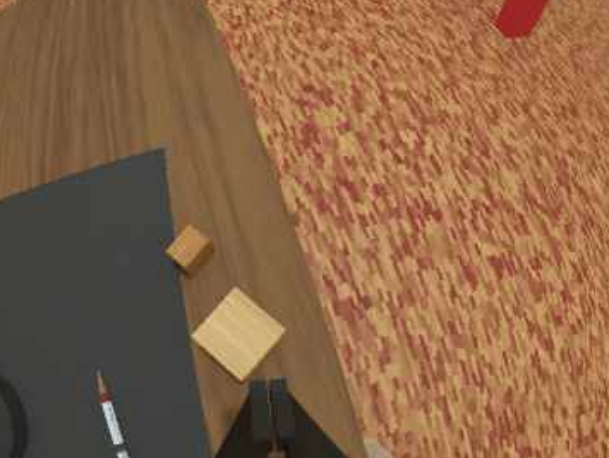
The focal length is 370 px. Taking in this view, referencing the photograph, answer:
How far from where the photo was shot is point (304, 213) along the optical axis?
113.6cm

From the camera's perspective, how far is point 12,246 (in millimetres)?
294

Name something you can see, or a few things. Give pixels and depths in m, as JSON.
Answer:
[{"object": "pencil", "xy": [115, 433], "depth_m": 0.237}, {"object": "block", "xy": [191, 249], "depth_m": 0.273}]

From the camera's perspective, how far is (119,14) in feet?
1.363

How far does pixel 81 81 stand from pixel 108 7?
0.158 meters

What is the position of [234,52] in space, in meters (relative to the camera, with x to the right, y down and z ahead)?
(-0.265, -0.726, 1.368)

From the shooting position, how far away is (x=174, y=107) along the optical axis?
0.355 m

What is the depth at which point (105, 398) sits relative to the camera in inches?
9.68

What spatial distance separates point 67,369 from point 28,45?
1.607 ft

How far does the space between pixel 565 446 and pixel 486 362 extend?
1.619ft

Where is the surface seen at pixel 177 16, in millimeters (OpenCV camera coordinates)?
(-156, -284, 409)

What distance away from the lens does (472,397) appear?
3.161ft

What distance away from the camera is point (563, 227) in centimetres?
116.4

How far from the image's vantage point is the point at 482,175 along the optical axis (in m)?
1.213

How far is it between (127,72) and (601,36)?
2730mm
